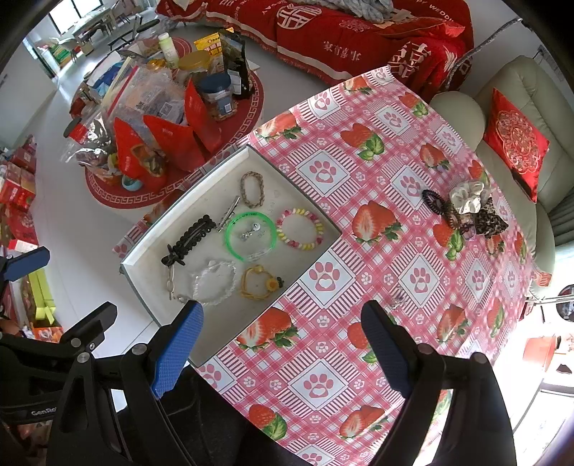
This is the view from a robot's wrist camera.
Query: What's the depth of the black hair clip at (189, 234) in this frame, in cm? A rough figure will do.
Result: 33
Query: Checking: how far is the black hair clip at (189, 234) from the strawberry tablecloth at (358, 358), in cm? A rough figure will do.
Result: 33
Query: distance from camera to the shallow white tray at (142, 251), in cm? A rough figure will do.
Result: 32
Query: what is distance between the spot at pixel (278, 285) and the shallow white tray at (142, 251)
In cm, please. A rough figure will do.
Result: 24
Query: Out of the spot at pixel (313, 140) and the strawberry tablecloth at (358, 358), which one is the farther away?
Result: spot at pixel (313, 140)
